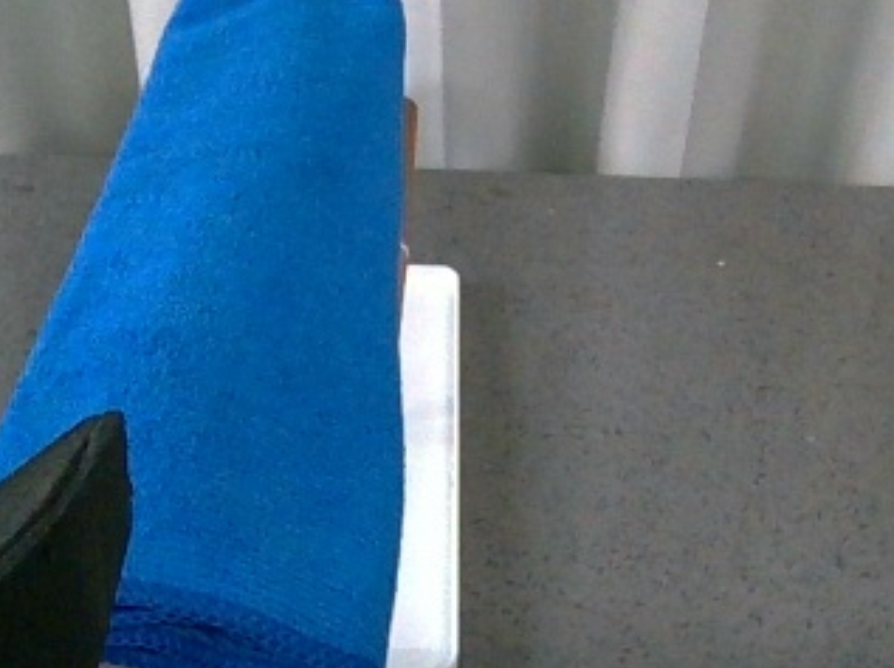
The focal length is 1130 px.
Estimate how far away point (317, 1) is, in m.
0.452
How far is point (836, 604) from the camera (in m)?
0.430
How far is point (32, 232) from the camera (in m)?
0.626
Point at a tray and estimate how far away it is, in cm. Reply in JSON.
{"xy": [430, 494], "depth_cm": 46.5}
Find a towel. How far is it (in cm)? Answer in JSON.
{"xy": [235, 322], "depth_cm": 31.2}
